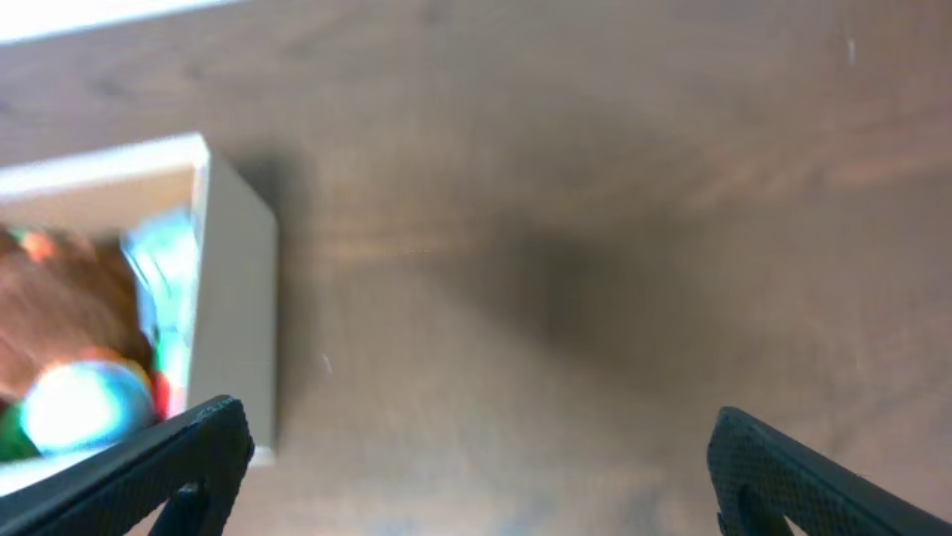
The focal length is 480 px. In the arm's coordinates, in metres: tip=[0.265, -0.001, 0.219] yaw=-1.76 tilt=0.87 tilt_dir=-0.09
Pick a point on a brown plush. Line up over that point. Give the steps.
Brown plush: at (67, 288)
Going straight down, the gripper lands at: (514, 476)
Offset right in the picture ≈ -0.277 m
Offset up in the picture ≈ 0.106 m
Picture right, in the arm's axes = (cos(yaw), sin(yaw)) = (cos(-1.76), sin(-1.76)) = (-0.188, -0.982)
Picture up, in the arm's axes = (-sin(yaw), cos(yaw)) = (0.982, -0.188)
Move = offset right * picture right + offset up * picture up = -0.277 * (-0.188, -0.982) + 0.106 * (0.982, -0.188) = (0.156, 0.252) m
New position = tip + move = (0.265, -0.001) + (0.156, 0.252) = (0.421, 0.251) m
Distance to move = sqrt(0.156^2 + 0.252^2) = 0.296 m
Lined up before moving (within 0.02 m)? 0.296 >= 0.02, so no
